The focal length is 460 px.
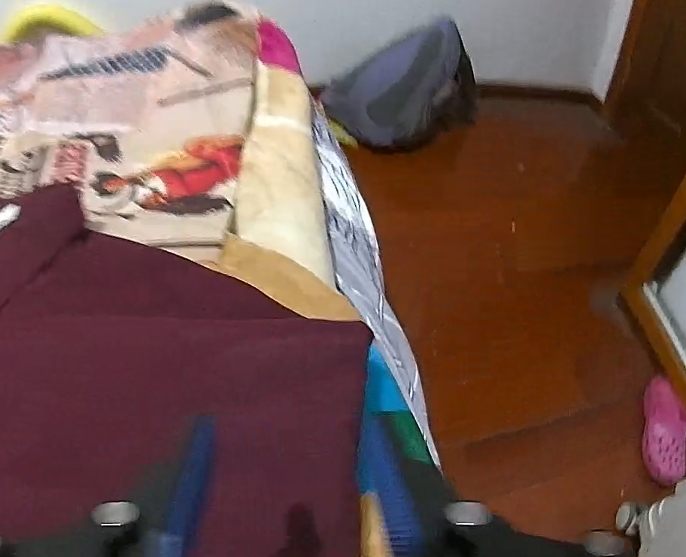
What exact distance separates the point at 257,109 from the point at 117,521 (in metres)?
0.613

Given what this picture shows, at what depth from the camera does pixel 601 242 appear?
1.178 metres

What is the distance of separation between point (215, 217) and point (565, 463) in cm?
76.4

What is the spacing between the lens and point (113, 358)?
0.758ft

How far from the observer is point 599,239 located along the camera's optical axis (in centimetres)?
118.6

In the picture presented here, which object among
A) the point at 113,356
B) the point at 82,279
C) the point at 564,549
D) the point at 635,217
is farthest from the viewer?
the point at 635,217

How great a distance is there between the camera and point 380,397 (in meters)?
0.301

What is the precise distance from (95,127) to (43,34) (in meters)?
0.941

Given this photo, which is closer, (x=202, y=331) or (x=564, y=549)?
(x=564, y=549)

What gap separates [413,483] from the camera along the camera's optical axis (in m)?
0.086

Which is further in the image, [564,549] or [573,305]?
[573,305]

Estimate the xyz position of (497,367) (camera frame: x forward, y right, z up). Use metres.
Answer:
(0.894, 0.317, -0.175)

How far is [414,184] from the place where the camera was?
125.6cm

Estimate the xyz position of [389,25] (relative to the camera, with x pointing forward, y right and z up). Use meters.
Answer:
(1.405, 0.178, 0.856)

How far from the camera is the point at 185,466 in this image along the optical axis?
8.8 centimetres

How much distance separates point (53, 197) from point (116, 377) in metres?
0.172

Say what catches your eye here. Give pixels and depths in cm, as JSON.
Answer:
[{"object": "maroon corduroy shirt", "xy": [59, 386], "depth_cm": 21.3}, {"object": "printed bedspread", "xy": [165, 116], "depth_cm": 56.9}]

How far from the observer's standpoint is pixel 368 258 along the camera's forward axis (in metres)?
0.611
